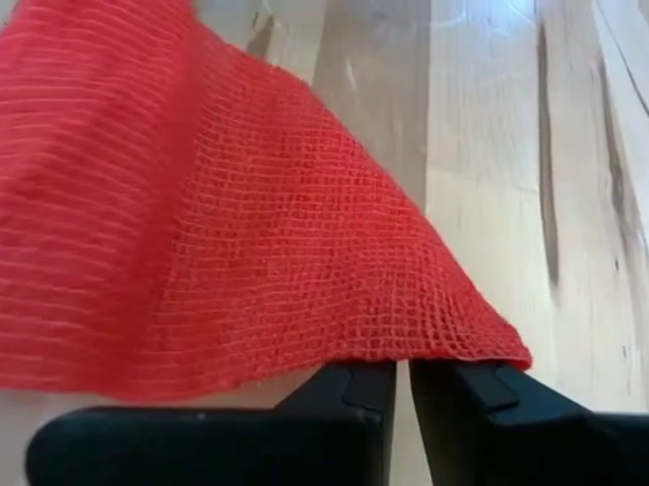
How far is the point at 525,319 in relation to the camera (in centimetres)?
13.3

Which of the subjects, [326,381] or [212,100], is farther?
[212,100]

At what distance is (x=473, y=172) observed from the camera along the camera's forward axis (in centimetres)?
15.5

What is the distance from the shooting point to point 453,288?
9.5cm

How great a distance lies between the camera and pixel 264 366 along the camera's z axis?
0.100 meters

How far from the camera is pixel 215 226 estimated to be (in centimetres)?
11.6

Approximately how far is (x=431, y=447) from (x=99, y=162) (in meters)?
0.094

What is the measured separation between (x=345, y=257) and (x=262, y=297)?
0.022 meters

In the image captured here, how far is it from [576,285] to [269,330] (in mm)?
105

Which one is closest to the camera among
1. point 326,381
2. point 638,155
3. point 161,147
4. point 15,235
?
point 326,381

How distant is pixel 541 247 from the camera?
0.145m

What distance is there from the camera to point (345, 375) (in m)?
0.067

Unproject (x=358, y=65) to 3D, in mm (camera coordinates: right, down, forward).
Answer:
(13, -68, 167)

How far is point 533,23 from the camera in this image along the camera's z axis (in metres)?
0.201

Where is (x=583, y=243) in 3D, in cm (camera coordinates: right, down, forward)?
(9.2, 0.0, 15.0)

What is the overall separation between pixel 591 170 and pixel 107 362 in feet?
0.578

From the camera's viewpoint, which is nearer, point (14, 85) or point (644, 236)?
point (14, 85)

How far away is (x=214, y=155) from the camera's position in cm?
12.3

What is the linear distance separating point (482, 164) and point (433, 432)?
0.359 feet

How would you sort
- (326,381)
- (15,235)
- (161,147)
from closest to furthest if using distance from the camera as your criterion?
(326,381) < (15,235) < (161,147)

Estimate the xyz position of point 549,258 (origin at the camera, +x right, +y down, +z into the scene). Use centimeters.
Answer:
(7.7, 0.5, 14.4)

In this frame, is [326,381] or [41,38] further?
[41,38]

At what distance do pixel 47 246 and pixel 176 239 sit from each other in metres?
0.027
